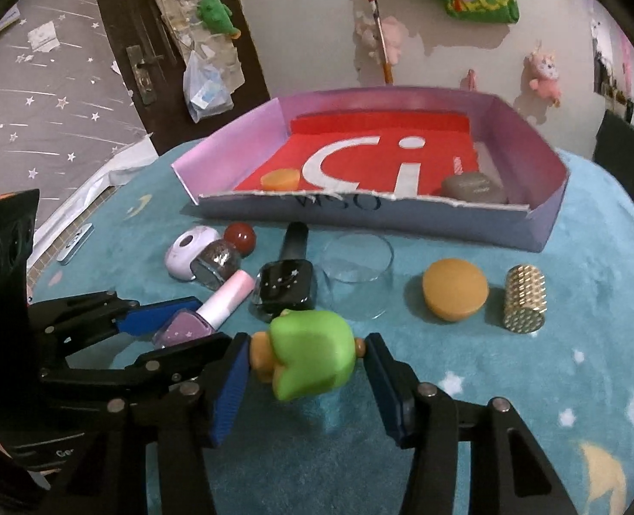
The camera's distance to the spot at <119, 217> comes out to 351 millimeters.
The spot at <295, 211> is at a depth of 194 millimeters.
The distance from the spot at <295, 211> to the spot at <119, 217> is 354 millimeters.
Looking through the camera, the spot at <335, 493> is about 79 millimeters away.
